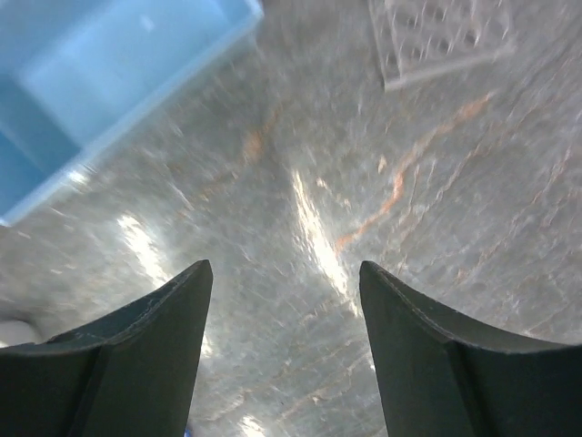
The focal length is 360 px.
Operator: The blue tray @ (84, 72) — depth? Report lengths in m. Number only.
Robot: 0.228
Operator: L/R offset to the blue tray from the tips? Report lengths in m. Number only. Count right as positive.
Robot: -0.130
